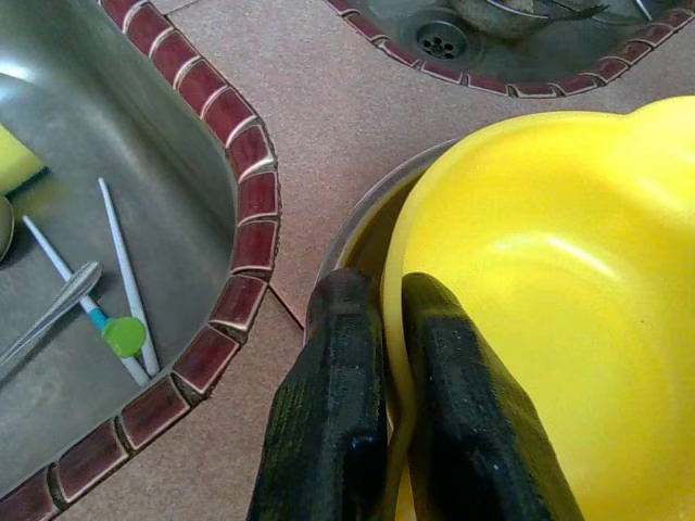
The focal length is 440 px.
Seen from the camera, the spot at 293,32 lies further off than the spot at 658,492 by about 2.4 inches.
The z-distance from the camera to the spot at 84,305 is 11.3 inches.
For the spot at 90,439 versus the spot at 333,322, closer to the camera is the spot at 333,322.
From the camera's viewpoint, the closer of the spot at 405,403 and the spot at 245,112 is the spot at 405,403.
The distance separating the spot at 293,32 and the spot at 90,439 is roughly 6.8 inches.
